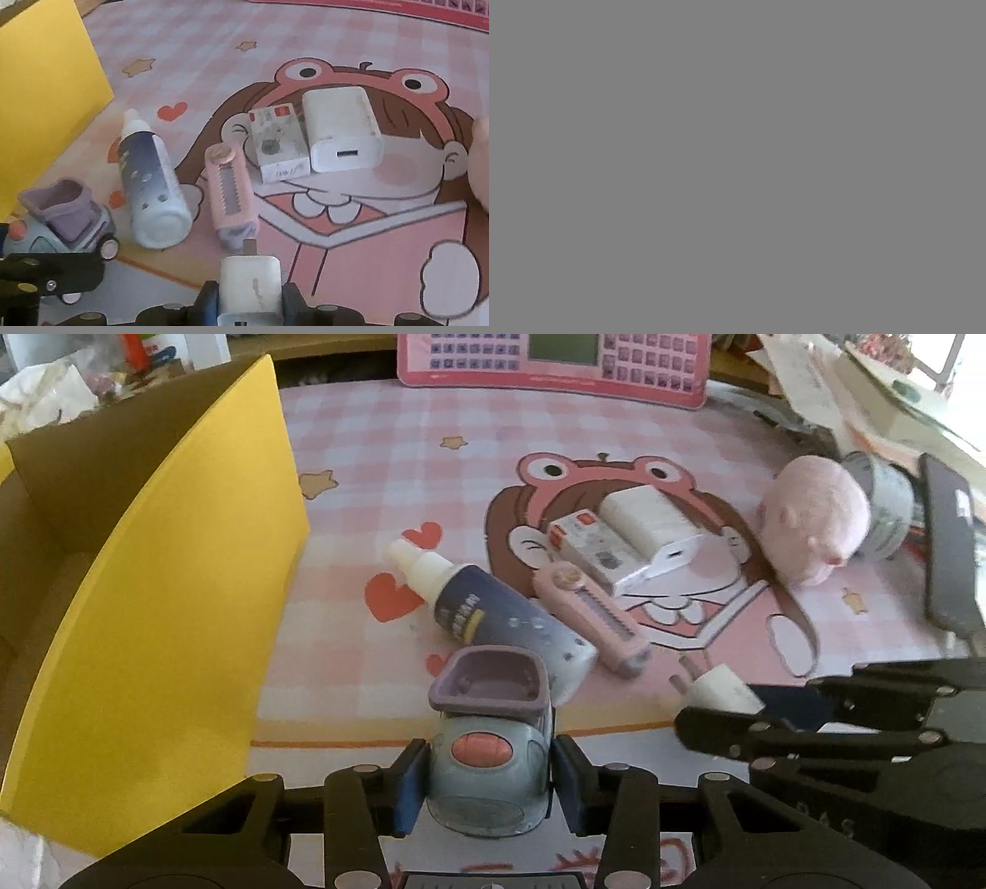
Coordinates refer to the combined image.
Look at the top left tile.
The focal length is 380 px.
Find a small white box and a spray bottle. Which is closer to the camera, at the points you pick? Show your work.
Small white box: pixel (278, 143), depth ≈ 22.9 cm
Spray bottle: pixel (154, 178), depth ≈ 20.2 cm
Compare the depths: 20.2 < 22.9
Answer: spray bottle
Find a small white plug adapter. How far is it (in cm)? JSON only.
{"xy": [250, 295], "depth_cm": 13.3}
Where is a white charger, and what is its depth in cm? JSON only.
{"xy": [340, 130], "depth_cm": 21.2}
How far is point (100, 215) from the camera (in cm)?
18.0
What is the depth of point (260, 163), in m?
0.22
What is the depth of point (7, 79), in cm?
22.2
